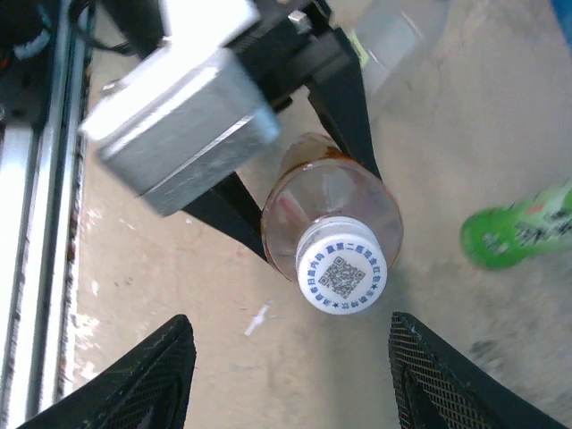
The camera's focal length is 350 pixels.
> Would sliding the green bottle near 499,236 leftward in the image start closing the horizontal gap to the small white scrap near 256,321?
yes
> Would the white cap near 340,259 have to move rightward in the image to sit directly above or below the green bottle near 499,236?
yes
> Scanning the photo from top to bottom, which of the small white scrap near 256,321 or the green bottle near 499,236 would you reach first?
the green bottle
